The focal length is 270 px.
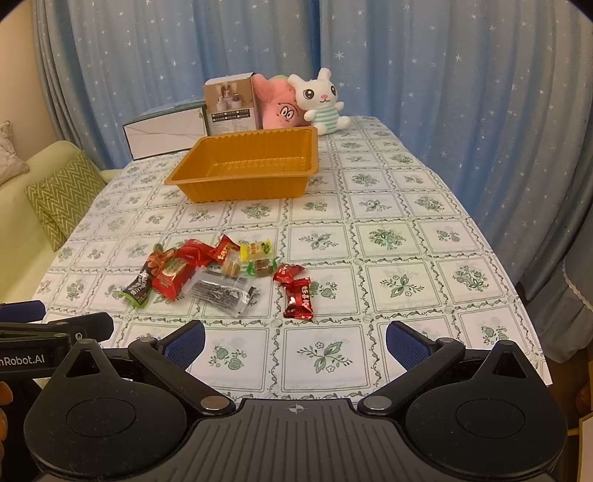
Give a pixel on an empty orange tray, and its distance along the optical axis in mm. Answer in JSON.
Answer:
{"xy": [241, 187], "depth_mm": 463}

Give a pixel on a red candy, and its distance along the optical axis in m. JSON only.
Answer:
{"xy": [298, 299], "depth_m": 0.307}

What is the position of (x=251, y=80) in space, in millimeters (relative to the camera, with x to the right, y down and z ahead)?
(-117, -468, 623)

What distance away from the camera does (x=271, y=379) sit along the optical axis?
0.255 m

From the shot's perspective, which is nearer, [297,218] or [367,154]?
[297,218]

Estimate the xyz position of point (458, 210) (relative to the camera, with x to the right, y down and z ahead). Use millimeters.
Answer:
(289, -83, 428)

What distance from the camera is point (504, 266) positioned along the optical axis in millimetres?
1074

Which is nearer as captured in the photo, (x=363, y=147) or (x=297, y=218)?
(x=297, y=218)

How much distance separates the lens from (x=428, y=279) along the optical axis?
12.93 inches

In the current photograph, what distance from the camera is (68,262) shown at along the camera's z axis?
0.412 m

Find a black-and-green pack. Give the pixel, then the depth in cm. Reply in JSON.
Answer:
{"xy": [139, 286], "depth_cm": 34.0}

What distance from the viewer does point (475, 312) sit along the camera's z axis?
0.921ft

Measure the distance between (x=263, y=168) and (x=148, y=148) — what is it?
0.429 meters

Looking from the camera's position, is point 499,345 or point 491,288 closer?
point 499,345

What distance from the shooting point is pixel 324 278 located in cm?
34.7

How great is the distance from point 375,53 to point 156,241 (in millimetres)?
860

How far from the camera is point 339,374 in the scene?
253mm

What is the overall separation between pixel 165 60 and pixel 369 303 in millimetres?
1173

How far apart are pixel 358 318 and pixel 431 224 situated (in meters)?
0.218

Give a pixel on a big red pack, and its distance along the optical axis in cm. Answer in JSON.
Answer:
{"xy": [172, 276], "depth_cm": 32.9}

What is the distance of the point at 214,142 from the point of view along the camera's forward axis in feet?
1.915
